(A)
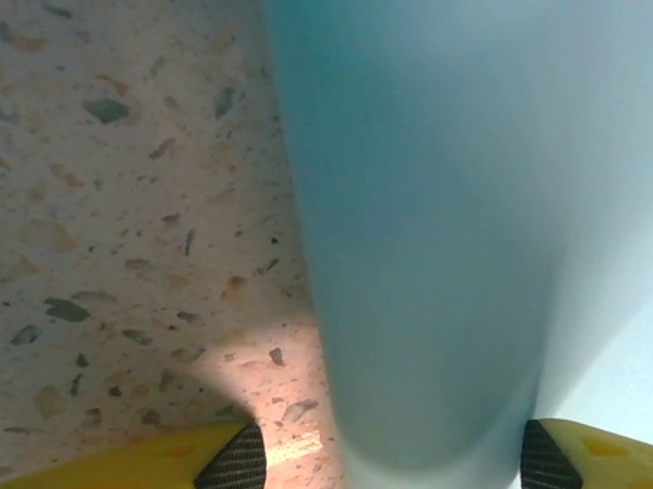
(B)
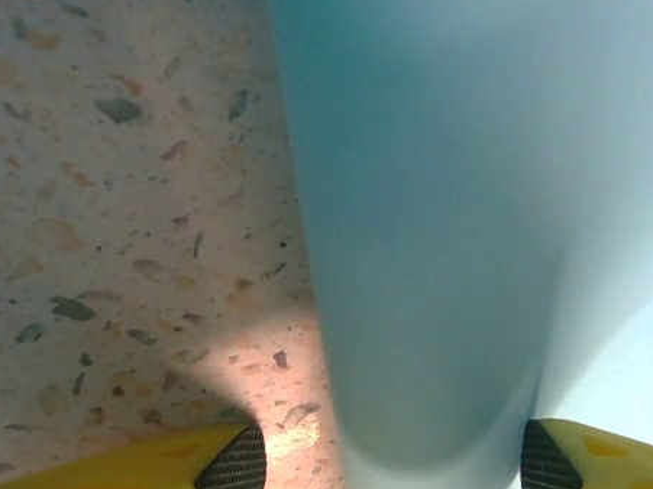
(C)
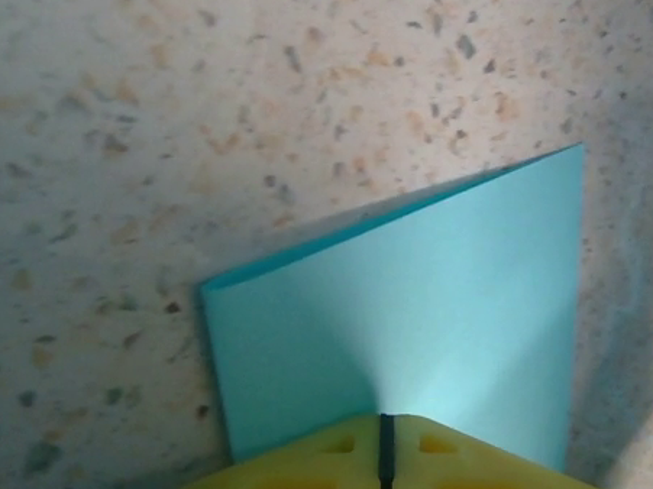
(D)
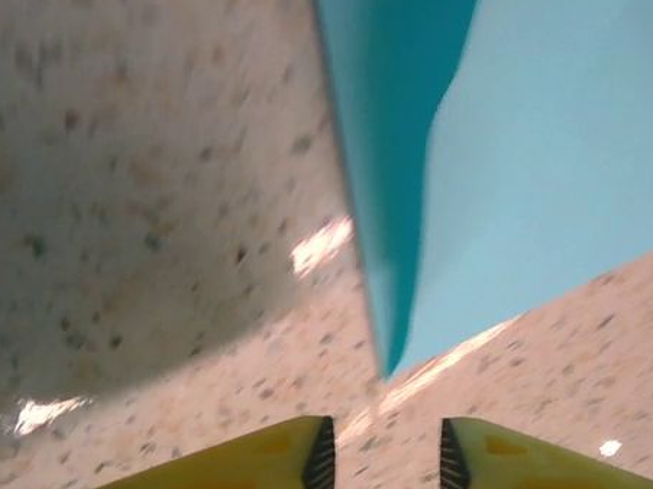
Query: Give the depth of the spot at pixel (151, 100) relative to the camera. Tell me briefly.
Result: Estimated at 9 cm.
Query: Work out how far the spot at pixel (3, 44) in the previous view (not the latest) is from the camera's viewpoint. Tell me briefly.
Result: Close to 5 cm.
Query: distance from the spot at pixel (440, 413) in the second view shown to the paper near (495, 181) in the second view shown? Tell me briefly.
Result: Around 4 cm.
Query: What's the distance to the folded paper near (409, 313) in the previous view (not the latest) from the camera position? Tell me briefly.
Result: It's 9 cm away.
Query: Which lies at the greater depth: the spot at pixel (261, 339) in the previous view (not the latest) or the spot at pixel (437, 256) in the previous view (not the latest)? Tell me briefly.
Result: Probably the spot at pixel (437, 256) in the previous view (not the latest).
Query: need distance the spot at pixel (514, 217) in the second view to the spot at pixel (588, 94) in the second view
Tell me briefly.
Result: roughly 2 cm
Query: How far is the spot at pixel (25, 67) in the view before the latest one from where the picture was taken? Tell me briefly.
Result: The depth is 6 cm.
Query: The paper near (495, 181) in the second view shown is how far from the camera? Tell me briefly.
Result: Roughly 8 cm from the viewpoint.
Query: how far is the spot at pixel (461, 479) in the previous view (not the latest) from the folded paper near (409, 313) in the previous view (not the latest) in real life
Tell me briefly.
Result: 3 cm or so.
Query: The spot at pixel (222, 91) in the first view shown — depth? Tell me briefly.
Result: 7 cm.
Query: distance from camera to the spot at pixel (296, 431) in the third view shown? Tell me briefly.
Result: The depth is 8 cm.
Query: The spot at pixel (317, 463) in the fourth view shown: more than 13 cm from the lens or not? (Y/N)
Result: N
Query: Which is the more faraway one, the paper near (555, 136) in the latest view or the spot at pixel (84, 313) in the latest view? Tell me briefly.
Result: The paper near (555, 136) in the latest view is further away.
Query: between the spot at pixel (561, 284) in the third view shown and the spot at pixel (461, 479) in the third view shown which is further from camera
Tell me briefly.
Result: The spot at pixel (561, 284) in the third view shown is further away.
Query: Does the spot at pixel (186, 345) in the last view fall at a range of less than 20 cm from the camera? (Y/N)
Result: Y
